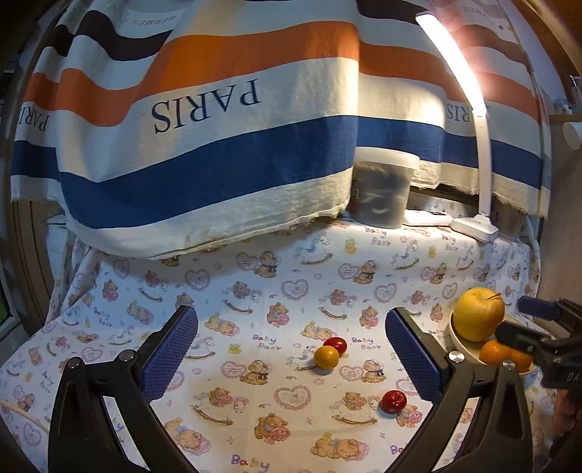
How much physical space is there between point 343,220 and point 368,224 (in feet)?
0.12

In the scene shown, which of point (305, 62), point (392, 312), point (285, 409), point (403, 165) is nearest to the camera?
point (392, 312)

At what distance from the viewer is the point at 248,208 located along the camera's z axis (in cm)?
22.4

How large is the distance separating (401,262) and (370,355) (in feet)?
0.44

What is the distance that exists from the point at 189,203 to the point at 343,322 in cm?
25.3

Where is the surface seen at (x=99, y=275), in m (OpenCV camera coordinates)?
(-0.304, 0.052, 0.258)

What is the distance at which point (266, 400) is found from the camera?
0.18 m

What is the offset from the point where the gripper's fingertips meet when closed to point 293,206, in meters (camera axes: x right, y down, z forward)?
(0.004, -0.073, 0.099)

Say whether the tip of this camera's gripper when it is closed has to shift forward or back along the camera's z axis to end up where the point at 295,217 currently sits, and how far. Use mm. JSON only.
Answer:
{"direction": "forward", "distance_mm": 105}

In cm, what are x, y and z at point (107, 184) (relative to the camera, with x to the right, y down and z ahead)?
(-21.1, -6.8, 18.9)

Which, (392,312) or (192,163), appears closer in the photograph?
(392,312)

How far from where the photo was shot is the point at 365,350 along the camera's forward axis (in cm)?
25.5

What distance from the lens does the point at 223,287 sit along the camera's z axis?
0.29 metres

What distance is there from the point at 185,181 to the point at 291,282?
182mm

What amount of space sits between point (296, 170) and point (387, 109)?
8.88 inches

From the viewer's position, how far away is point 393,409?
5.96 inches

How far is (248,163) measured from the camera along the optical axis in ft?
0.71

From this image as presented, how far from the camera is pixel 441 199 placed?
377 mm

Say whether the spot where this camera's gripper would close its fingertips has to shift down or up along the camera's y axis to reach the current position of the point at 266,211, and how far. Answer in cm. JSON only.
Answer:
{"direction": "up", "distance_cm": 6.7}

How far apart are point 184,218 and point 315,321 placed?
0.22 m

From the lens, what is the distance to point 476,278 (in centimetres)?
30.1

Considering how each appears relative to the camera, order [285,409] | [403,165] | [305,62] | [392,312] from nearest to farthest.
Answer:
[392,312]
[285,409]
[305,62]
[403,165]

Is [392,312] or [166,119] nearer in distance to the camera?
[392,312]

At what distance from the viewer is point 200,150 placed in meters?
0.21

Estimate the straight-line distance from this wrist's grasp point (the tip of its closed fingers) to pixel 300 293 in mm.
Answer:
171

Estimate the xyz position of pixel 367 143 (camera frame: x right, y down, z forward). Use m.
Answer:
(0.127, -0.162, 0.322)
